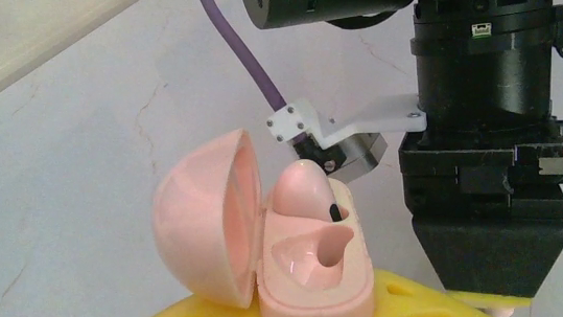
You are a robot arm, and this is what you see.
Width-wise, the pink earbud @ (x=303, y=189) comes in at 1.2 centimetres.
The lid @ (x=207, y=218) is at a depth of 6.1 centimetres.
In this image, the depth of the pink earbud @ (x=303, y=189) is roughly 8.5 centimetres.
